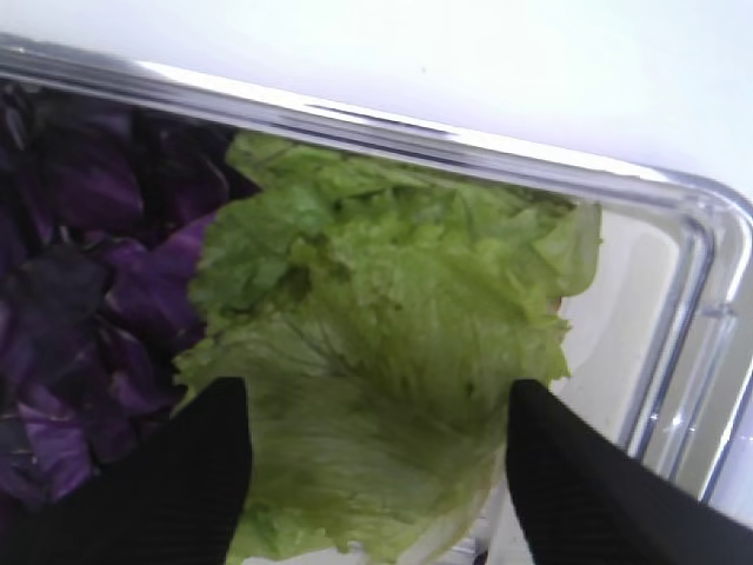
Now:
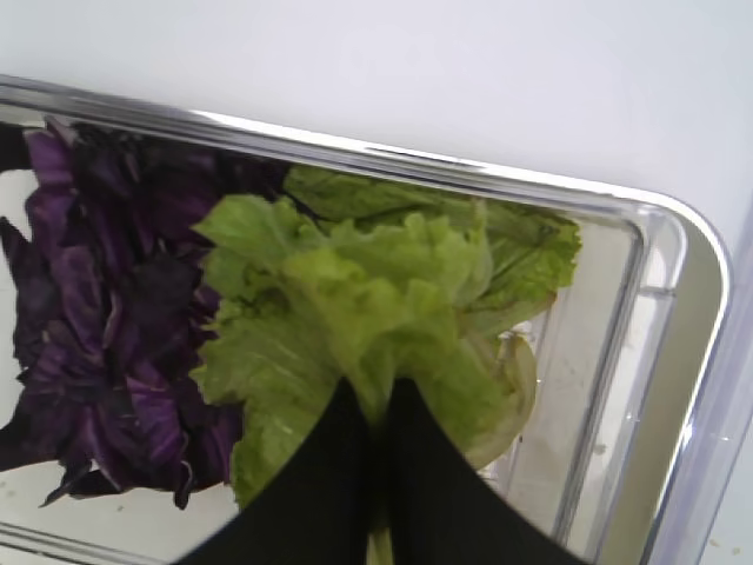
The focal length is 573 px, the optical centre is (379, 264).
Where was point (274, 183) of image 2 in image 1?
[214, 154]
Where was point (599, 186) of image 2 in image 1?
[621, 166]
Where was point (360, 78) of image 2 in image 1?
[328, 22]
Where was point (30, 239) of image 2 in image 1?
out of view
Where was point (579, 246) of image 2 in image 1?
[599, 242]
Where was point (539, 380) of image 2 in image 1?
hidden
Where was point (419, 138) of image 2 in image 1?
[402, 103]
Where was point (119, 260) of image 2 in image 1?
[3, 253]
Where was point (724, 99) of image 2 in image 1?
out of view
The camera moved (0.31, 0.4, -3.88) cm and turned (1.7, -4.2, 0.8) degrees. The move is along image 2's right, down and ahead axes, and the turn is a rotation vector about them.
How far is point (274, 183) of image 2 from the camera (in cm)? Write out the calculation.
Match in image 1: (214, 154)
Lens distortion: small
With the camera's turn undone = (214, 154) rotated by (-1.7, 4.2, -0.8) degrees = (258, 175)
Parallax in x = 258 - 274 = -16 px
Pixels from centre = 258 - 379 = -121 px
Depth = (focal length × move right - pixels from centre × move ahead) / parallax = (573 × 0.31 - (-121) × (-3.88)) / (-16) = (177.63 - 469.48) / (-16) = -291.85 / (-16) = 18.2 cm
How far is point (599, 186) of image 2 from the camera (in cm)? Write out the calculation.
Match in image 1: (621, 166)
Lens distortion: small
With the camera's turn undone = (621, 166) rotated by (-1.7, 4.2, -0.8) degrees = (670, 177)
Parallax in x = 670 - 599 = 71 px
Pixels from centre = 670 - 379 = 291 px
Depth = (focal length × move right - pixels from centre × move ahead) / parallax = (573 × 0.31 - 291 × (-3.88)) / 71 = (177.63 - (-1129.08)) / 71 = 1306.71 / 71 = 18.4 cm
